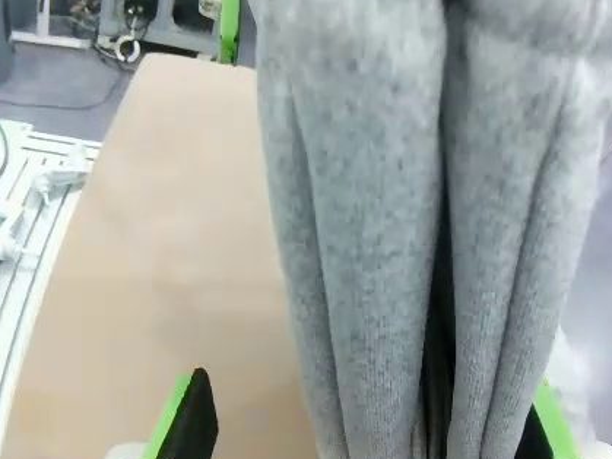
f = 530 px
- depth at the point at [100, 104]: 2195 millimetres
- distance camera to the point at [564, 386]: 541 millimetres
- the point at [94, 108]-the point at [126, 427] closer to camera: the point at [126, 427]
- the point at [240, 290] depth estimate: 533 millimetres
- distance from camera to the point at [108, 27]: 2456 millimetres
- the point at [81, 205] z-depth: 550 millimetres
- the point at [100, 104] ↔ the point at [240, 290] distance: 1967 millimetres
